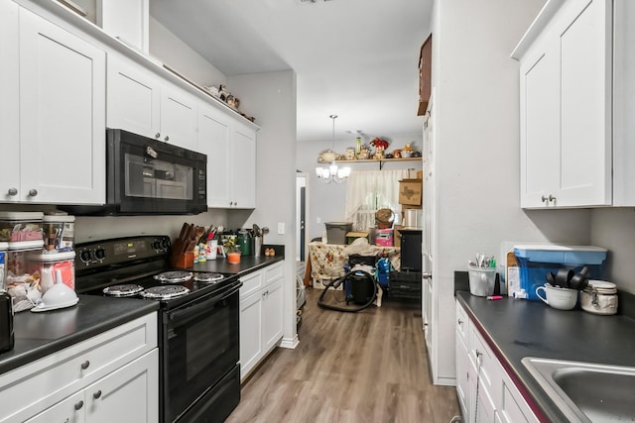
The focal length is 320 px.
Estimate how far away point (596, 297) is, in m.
1.494
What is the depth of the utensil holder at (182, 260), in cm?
234.8
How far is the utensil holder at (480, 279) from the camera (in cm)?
183.9
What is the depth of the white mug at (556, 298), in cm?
156.7
